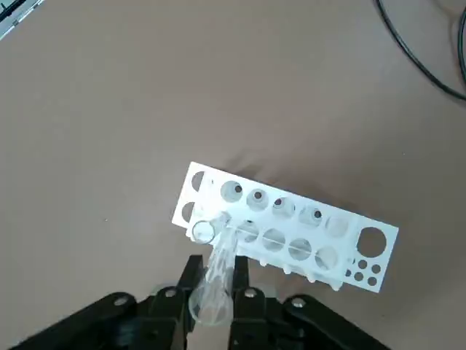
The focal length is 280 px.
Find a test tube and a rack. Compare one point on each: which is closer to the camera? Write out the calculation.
Test tube: at (212, 274), depth ≈ 13.3 cm
Rack: at (285, 230), depth ≈ 28.8 cm
Depths: 13.3 < 28.8
Closer: test tube
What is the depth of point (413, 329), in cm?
36.8
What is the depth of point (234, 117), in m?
0.39
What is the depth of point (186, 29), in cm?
39.9
